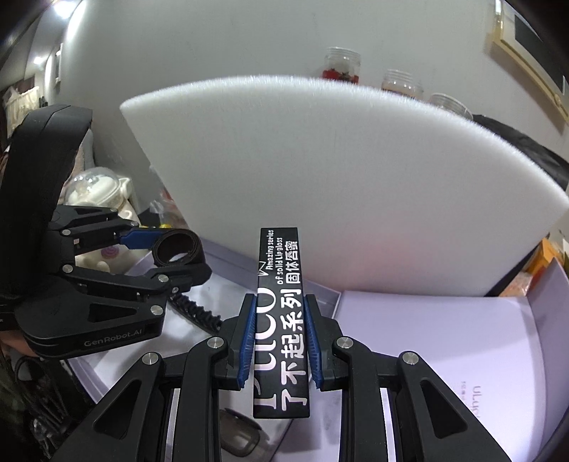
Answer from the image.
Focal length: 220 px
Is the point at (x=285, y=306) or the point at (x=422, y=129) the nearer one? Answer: the point at (x=422, y=129)
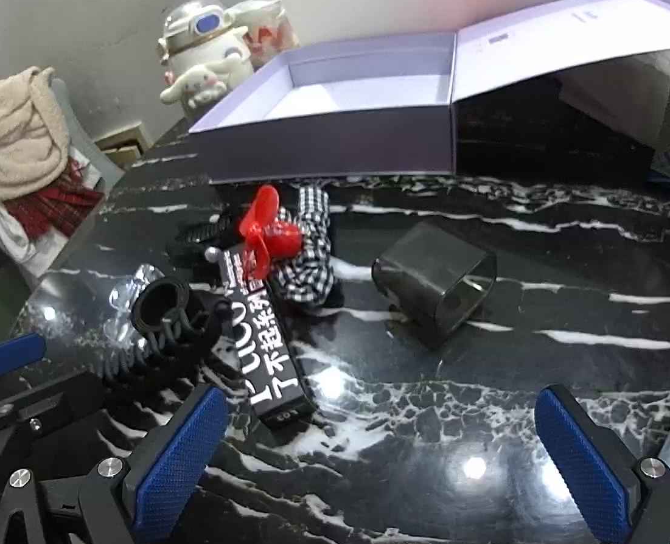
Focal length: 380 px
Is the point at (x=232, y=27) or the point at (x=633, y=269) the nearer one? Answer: the point at (x=633, y=269)
